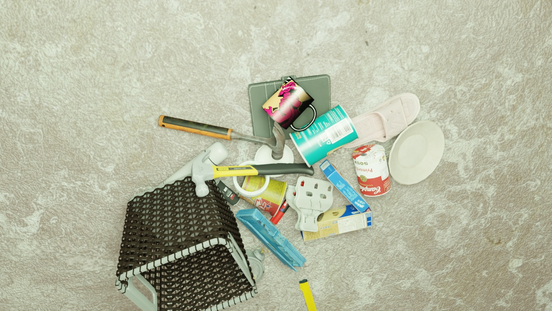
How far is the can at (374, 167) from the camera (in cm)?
107.6
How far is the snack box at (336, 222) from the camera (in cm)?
113.9
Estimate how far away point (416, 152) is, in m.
1.079
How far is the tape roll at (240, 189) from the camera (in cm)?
101.5
